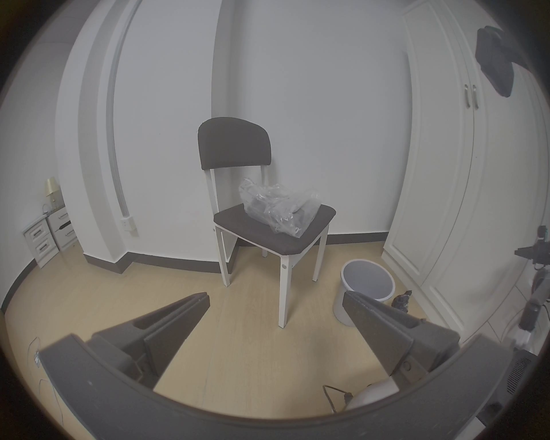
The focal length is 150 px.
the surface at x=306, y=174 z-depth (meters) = 0.906
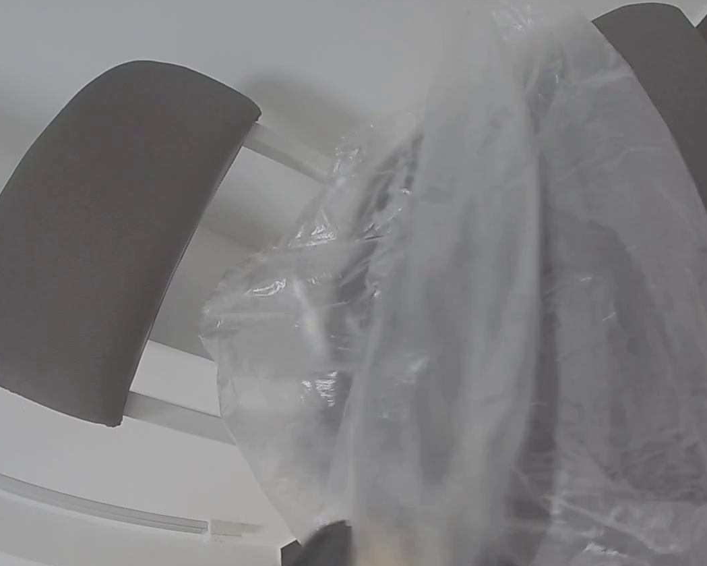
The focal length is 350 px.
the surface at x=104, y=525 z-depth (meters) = 0.663
